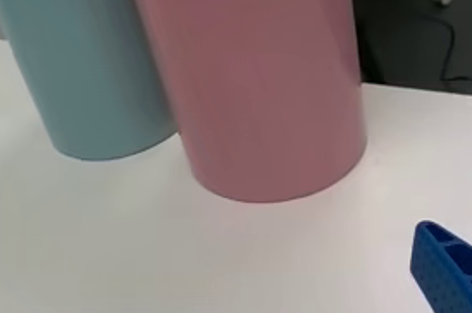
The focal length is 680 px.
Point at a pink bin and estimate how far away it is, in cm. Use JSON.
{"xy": [257, 55], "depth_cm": 44.4}
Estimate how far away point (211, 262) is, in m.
0.47
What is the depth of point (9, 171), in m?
0.64
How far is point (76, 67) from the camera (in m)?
0.56
